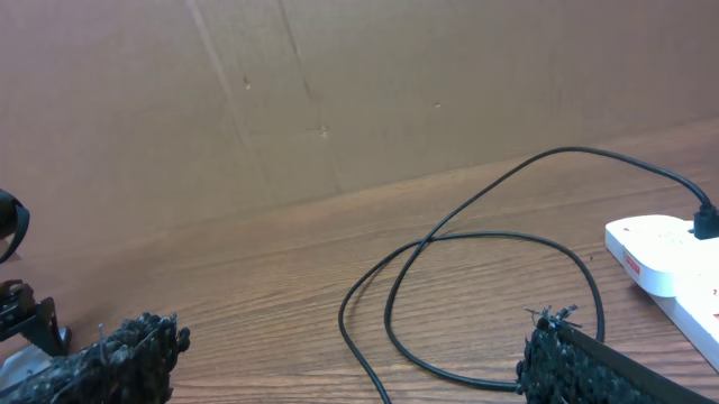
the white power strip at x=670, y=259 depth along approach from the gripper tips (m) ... 0.150
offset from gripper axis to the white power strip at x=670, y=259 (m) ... right 0.227, down 0.077
